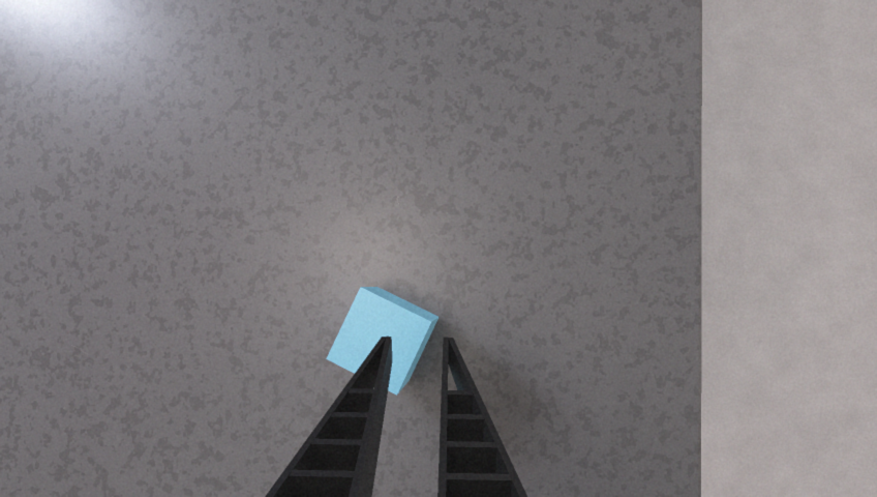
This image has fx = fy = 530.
### Sideways move to line up with pixel (5,294), please. Answer in inches. A rough figure will do. Reply in plain English.
8 inches to the left, approximately.

### from the fingertips, is the cube under 0.8 inches away
No

### Needed: the hand-frame displacement taking the fingertips to pixel (497,155). Answer in inches. A rough figure will do. Reply in plain English.
Move 1 inch to the right, 1 inch up and 4 inches forward.

### fingertips to pixel (5,294), forward component along the gripper's axis only in inches? A rough figure will do. Reply in plain English.
Still 3 inches.

